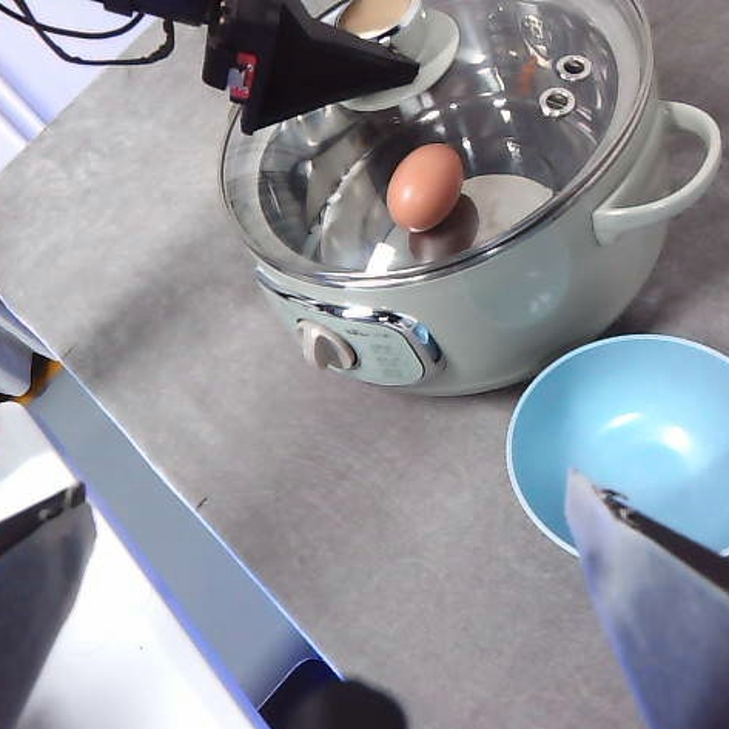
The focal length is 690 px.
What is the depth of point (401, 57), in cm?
33.9
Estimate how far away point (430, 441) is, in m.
0.431
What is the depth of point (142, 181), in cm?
69.1
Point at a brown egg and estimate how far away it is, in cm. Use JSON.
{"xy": [424, 185], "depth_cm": 41.9}
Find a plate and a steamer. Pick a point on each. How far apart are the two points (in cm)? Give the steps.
Plate: pixel (649, 441), depth ≈ 37.0 cm
Steamer: pixel (526, 307), depth ≈ 34.5 cm
Difference across the image ≈ 10.0 cm
Depth difference = 37.0 − 34.5 = 2.5 cm
Total distance = √(difference across the image² + depth difference²) = √(10.0² + 2.5²) = 10.3 cm
